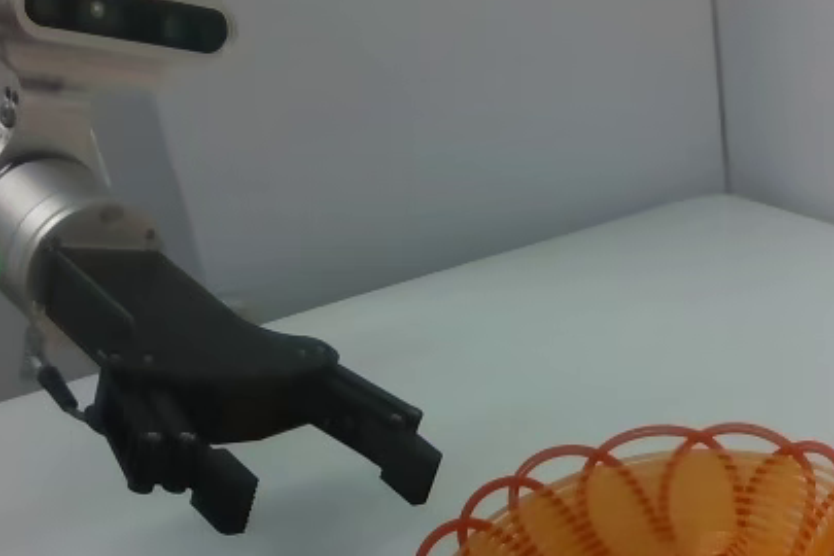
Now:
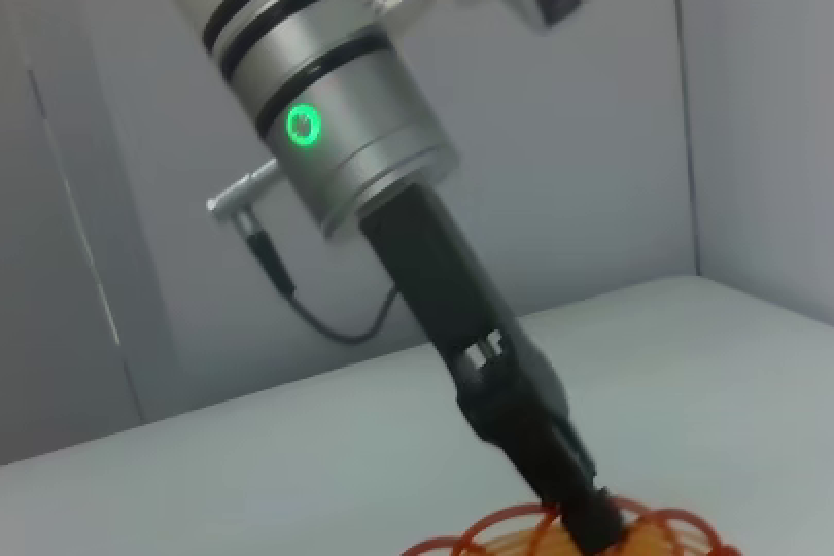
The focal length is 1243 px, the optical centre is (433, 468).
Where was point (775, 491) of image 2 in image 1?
[819, 390]
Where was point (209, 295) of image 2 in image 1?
[240, 222]
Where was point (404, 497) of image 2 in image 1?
[444, 408]
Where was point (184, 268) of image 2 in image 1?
[215, 194]
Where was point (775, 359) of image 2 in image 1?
[813, 271]
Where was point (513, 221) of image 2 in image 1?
[544, 144]
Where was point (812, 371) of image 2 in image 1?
out of view
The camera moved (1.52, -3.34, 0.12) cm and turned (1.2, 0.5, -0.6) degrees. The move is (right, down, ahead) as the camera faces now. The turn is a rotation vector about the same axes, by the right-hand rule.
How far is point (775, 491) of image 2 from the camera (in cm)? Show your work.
In image 1: (819, 390)
Lens distortion: small
With the camera's turn undone = (819, 390) rotated by (-1.2, -0.5, 0.6) degrees = (807, 420)
Shift in y = 420 - 491 = -71 px
Pixels from centre = 420 - 468 = -48 px
Depth = (focal length · move down - pixels from centre · move ahead) / shift = (1243 · (-3.34) - (-48) · 0.12) / (-71) = (-4151.62 - (-5.76)) / (-71) = -4145.86 / (-71) = 58.4 cm
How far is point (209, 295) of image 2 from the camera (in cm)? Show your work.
In image 1: (240, 222)
Lens distortion: small
With the camera's turn undone = (240, 222) rotated by (-1.2, -0.5, 0.6) degrees = (232, 247)
Shift in y = 247 - 295 = -48 px
Pixels from centre = 247 - 468 = -221 px
Depth = (focal length · move down - pixels from centre · move ahead) / shift = (1243 · (-3.34) - (-221) · 0.12) / (-48) = (-4151.62 - (-26.52)) / (-48) = -4125.1 / (-48) = 85.9 cm
